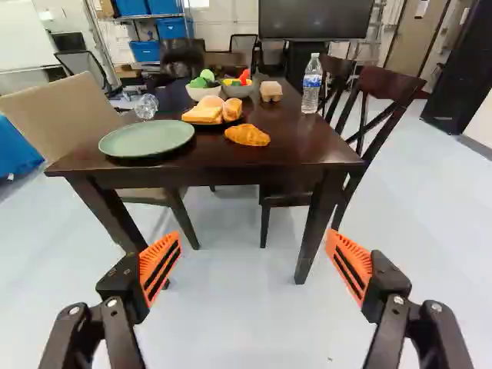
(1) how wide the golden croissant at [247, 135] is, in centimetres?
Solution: I'd say 6.5 cm.
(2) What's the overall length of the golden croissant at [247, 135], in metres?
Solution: Looks like 0.133 m.
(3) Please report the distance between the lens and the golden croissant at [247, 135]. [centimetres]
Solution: Close to 50.3 cm.
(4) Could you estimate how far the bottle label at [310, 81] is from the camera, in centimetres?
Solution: 65.9 cm from the camera.
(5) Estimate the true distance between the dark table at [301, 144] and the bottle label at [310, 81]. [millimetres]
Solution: Around 306 mm, point to point.
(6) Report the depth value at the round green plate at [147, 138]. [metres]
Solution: 0.551 m.
